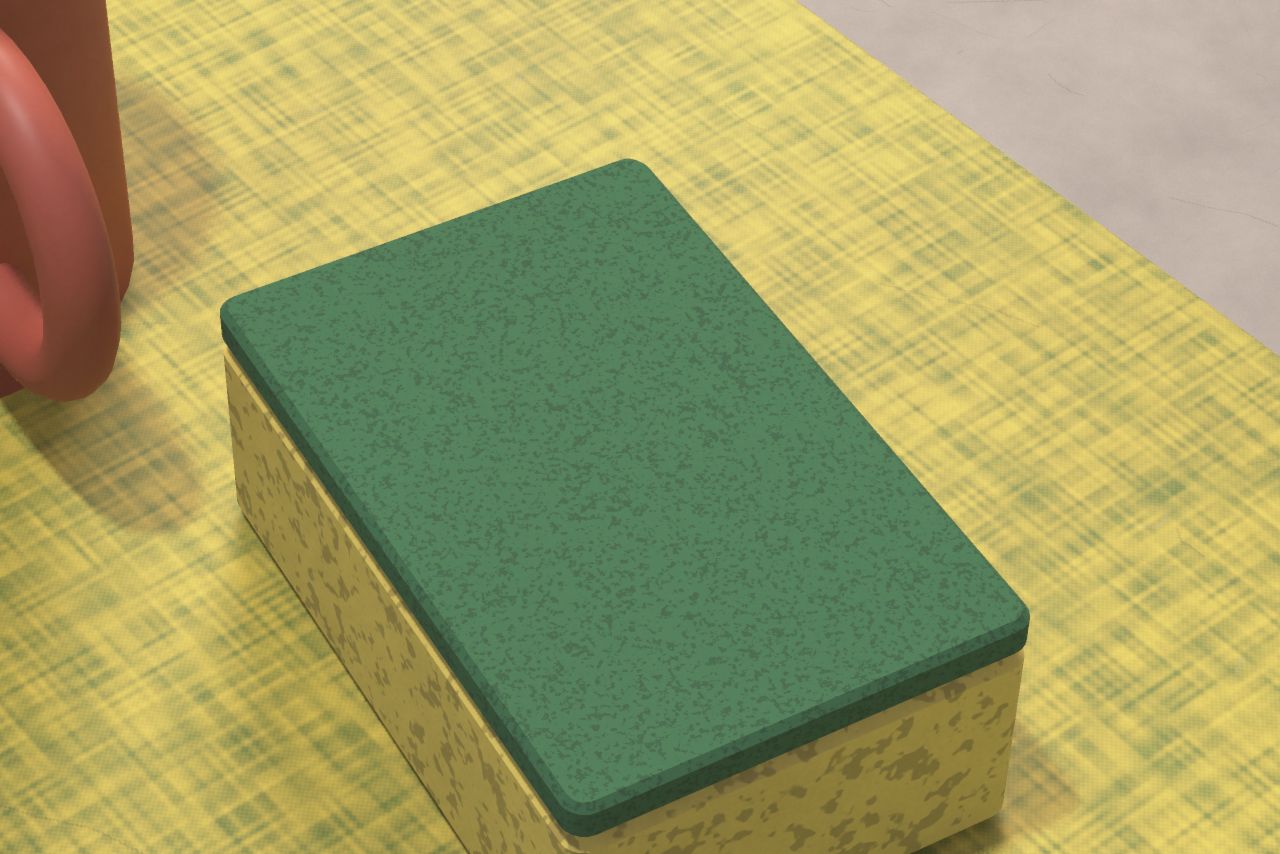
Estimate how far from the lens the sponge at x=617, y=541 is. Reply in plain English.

The depth is 0.421 m.

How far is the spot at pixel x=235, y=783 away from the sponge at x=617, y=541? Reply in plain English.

Around 0.062 m.

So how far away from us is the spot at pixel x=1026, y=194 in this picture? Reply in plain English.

Looks like 0.526 m.

